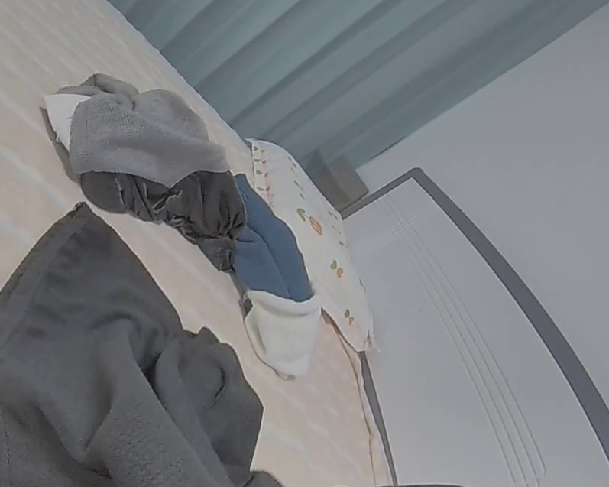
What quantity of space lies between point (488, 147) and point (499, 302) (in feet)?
2.257

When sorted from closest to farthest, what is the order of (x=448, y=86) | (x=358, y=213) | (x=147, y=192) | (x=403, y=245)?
(x=147, y=192)
(x=403, y=245)
(x=358, y=213)
(x=448, y=86)

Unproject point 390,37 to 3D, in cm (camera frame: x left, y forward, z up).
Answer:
(-38.3, 159.7, 80.9)

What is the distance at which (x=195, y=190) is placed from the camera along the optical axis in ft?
1.636

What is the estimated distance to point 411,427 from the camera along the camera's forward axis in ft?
2.753

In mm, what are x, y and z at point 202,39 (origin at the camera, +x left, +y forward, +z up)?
(337, 1446, 797)

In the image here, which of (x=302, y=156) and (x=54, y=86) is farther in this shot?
(x=302, y=156)

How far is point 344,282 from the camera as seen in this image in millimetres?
980

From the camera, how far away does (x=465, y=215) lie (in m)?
1.244

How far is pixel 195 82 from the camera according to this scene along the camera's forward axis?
5.039ft

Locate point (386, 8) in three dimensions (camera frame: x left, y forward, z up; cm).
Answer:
(-37.1, 152.6, 89.6)

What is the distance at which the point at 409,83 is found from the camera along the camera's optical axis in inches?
67.93

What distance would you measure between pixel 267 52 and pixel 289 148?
43.6cm

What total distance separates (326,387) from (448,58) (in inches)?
59.66

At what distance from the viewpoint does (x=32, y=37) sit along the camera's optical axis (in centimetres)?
46.1

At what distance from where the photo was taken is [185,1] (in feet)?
4.443

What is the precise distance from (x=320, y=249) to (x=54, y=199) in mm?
670

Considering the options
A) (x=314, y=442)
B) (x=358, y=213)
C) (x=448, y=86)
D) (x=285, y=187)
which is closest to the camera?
(x=314, y=442)

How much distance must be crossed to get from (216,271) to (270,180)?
0.570 metres

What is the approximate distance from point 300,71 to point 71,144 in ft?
4.617

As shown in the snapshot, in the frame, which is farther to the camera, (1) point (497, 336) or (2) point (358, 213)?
(2) point (358, 213)

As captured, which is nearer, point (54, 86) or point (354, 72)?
point (54, 86)

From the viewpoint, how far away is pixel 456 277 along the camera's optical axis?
1093 mm
